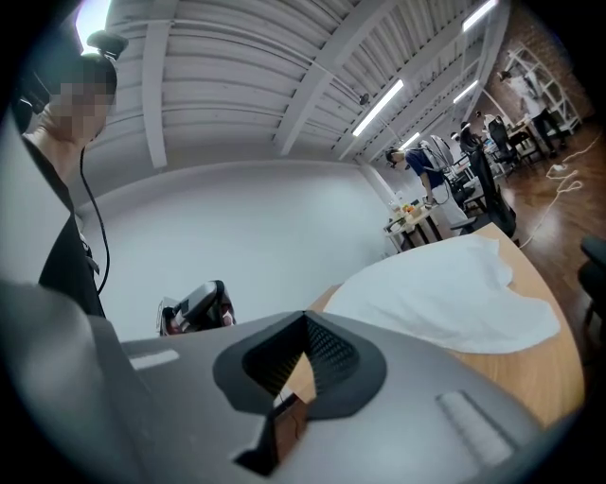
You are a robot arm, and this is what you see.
Prompt: Point (258, 209) or point (348, 185), farther from camera?
a) point (348, 185)
b) point (258, 209)
Response: a

Prompt: Please tell me the depth of point (347, 127) as seen from the camera.
a) 1.45 m
b) 2.58 m
c) 4.58 m
Response: b

Prompt: Tell me if point (256, 249) is nearer to the camera than 0.8 m.
a) Yes
b) No
Response: b

Prompt: Say whether point (374, 206) sits closer to the lens than point (346, 214) does.
a) No
b) Yes
Response: a

Prompt: Camera-to-point (269, 293) range?
a) 1.28 m
b) 2.42 m
Response: a

Prompt: What is the Euclidean distance between point (346, 214) and point (256, 249)?
a) 1.73 m
b) 0.50 m
c) 0.93 m
Response: a

